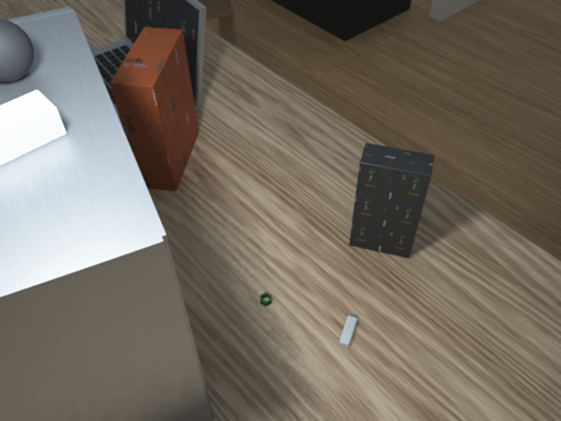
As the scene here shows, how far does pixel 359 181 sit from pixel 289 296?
0.188 meters

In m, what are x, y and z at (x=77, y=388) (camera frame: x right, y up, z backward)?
(-0.176, -0.155, -0.468)

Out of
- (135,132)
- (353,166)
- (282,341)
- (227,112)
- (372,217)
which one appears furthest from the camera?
(227,112)

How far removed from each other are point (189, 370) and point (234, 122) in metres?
0.589

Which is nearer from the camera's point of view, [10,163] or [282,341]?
[10,163]

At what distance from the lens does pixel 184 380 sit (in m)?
0.538

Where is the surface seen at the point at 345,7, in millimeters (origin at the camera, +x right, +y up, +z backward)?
(318, 989, -2630)

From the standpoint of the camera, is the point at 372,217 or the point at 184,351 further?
the point at 372,217

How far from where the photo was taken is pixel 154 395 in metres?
0.533

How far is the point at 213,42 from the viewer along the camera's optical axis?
1.214 m

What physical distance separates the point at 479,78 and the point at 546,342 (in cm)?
207.2

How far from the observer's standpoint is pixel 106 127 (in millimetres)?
473

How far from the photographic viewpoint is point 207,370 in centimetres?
68.5

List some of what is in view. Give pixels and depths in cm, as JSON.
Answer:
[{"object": "plug", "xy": [348, 330], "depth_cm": 71.2}]

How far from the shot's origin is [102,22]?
1.281 meters

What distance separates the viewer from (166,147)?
2.719ft

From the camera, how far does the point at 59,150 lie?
454mm

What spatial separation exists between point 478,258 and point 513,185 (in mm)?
1398
